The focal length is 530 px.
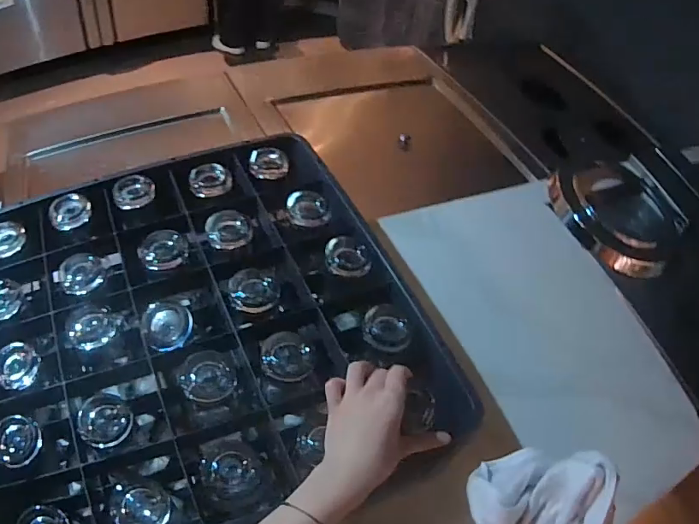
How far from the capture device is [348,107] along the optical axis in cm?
304.0

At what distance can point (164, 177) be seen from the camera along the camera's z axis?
676mm

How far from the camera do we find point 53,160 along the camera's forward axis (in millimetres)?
1085

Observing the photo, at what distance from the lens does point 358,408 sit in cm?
43.8

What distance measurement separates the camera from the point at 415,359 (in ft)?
1.88

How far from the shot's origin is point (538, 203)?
0.97 meters

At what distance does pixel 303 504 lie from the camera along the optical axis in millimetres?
373

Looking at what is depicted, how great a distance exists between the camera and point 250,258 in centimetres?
64.5

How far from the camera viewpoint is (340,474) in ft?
1.28

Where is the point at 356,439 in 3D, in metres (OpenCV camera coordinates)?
(0.008, 0.143, 0.412)
